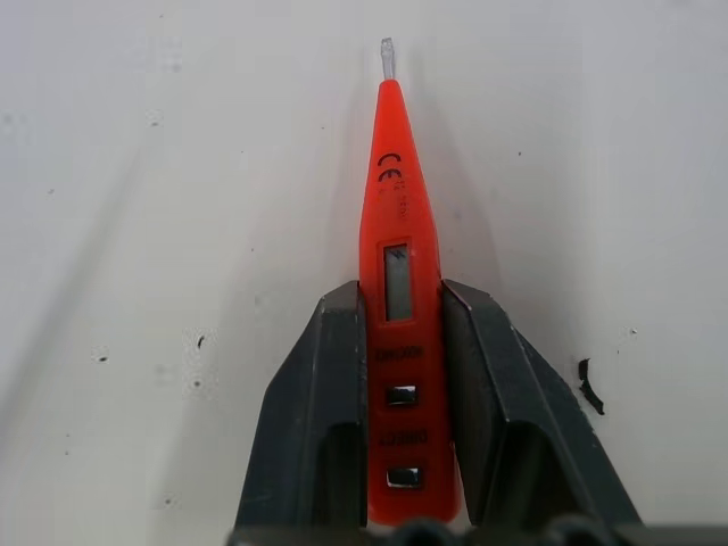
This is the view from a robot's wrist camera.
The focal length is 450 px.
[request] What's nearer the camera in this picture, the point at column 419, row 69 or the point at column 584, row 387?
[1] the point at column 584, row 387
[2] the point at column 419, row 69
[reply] 1
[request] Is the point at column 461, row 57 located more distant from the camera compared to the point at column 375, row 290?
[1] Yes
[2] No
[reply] 1
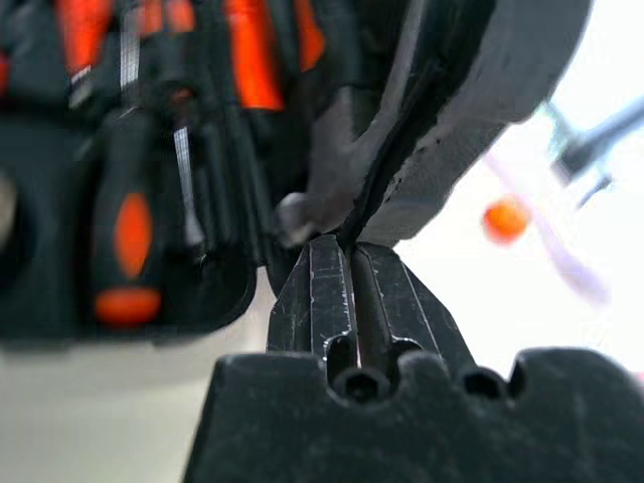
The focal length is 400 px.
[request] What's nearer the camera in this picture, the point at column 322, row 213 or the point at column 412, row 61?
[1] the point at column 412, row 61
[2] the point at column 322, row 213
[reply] 1
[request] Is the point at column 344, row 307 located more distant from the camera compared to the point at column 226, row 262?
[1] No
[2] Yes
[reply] 1
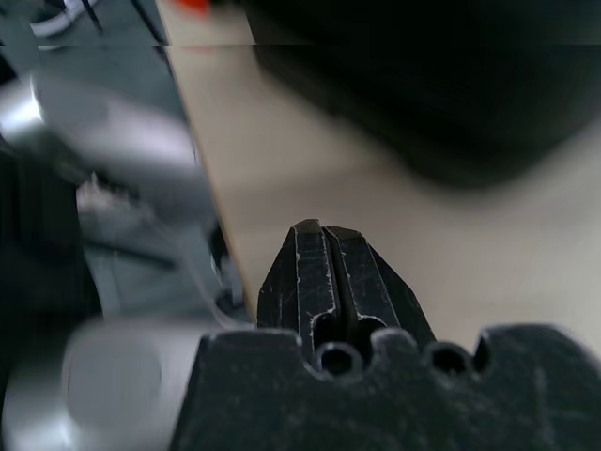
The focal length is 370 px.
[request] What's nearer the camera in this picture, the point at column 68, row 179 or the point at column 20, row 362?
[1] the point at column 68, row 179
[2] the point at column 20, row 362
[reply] 2
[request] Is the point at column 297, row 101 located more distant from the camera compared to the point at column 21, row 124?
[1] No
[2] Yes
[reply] 1
